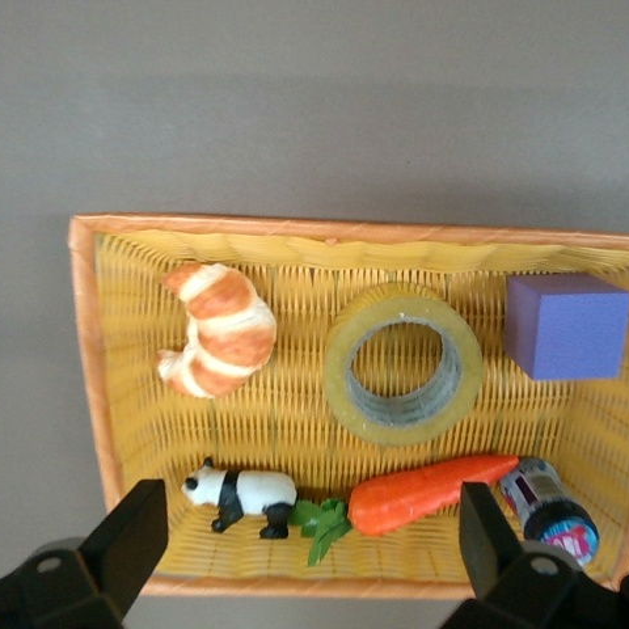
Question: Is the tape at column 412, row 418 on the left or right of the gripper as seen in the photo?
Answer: I'd say right.

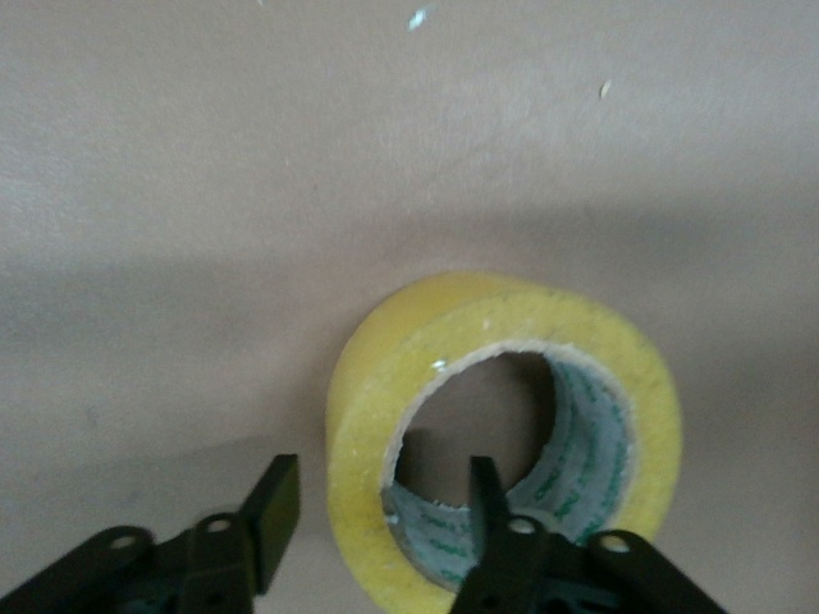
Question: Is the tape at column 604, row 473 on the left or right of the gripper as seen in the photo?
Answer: I'd say right.

